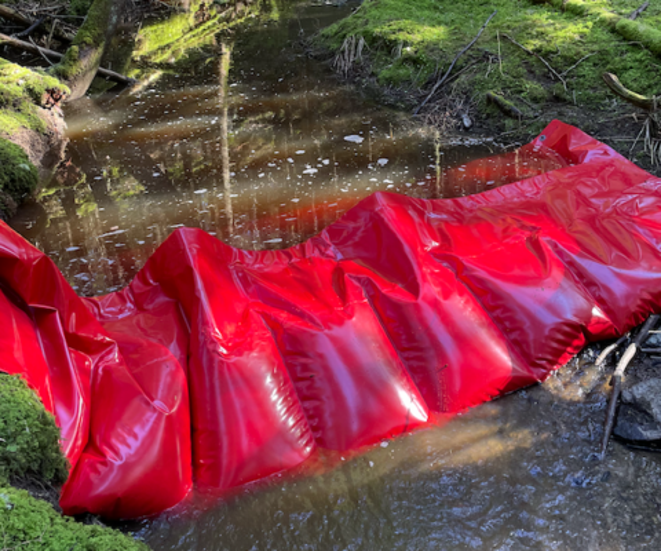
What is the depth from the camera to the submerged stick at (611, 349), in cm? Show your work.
Opposite edges: (595, 366), (628, 332)
Physical span parallel to the image plane ≈ 22.1 cm
Span in pixels = √((628 - 595)² + (366 - 332)²) = 47 px
Focal length ≈ 530 px
Distance from the camera = focal length × physical span / span in pixels = 530 × 22.1 / 47 = 249.2 cm
